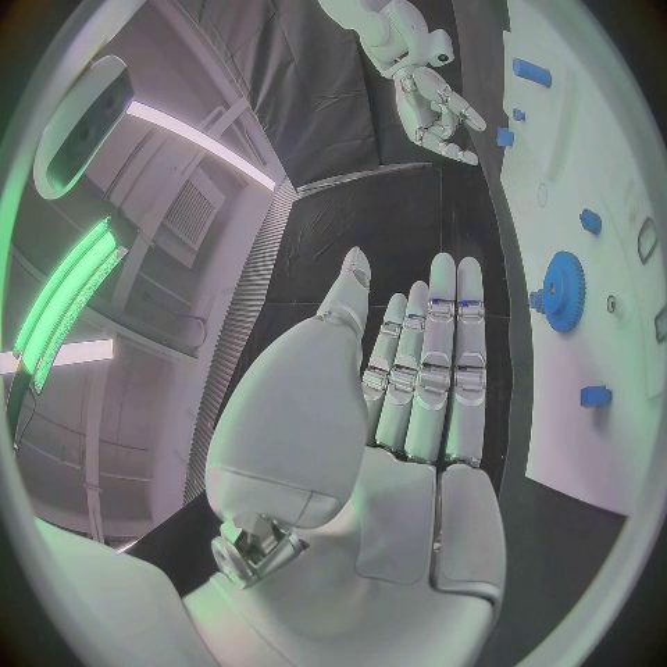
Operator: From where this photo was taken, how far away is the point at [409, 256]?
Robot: It's 75.4 centimeters away.
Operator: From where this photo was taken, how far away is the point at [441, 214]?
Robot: It's 72.7 centimeters away.
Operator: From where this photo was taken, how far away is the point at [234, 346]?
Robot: It's 123.0 centimeters away.
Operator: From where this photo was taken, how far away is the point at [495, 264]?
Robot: It's 57.1 centimeters away.
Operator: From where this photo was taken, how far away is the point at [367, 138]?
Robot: It's 86.4 centimeters away.
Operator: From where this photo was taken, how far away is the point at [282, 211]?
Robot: It's 138.2 centimeters away.
